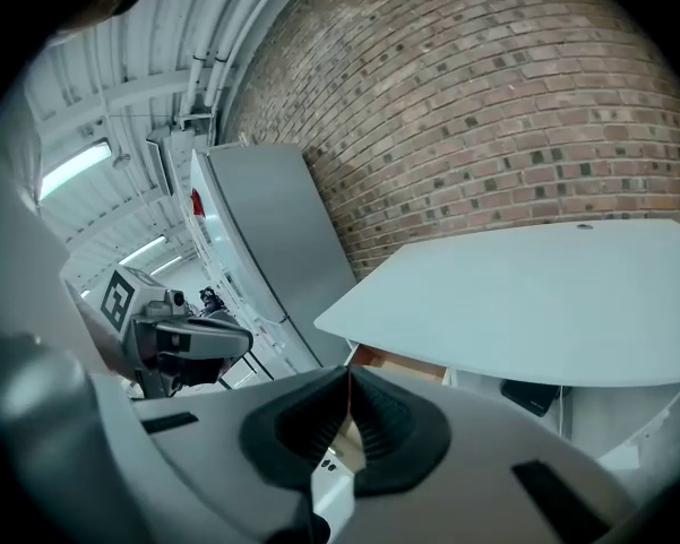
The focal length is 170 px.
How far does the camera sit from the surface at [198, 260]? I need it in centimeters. 496.5 cm
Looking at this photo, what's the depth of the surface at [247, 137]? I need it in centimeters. 114.6 cm
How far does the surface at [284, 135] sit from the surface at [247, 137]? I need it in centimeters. 49.3 cm
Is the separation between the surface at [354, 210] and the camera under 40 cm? no
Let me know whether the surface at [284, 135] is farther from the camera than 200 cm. no
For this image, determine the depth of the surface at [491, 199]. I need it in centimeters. 47.2 cm
